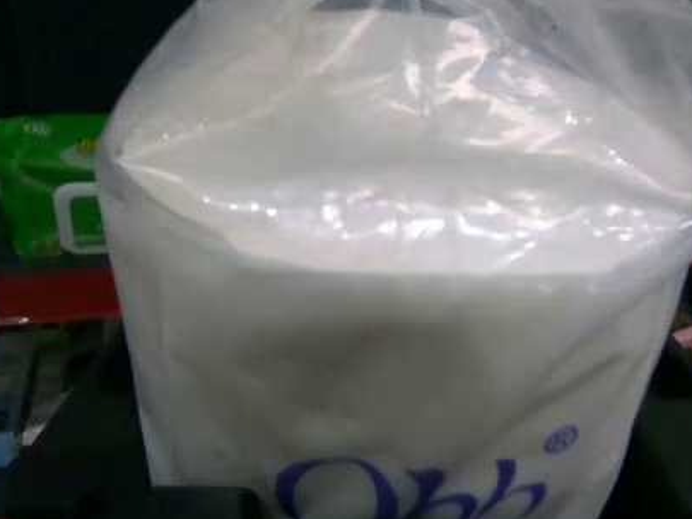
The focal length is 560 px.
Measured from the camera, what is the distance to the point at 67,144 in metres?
0.36

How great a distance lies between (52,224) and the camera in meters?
0.38

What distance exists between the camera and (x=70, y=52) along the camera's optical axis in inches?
22.19

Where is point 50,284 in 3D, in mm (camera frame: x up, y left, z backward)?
(-18, 215, -402)

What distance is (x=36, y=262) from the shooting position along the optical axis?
0.40m

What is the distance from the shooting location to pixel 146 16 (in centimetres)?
56.2

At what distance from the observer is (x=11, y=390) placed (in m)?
0.69

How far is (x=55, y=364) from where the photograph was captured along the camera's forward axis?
2.378 feet

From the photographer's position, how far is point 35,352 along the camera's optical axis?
72.8cm

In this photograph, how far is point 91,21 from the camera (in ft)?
1.81
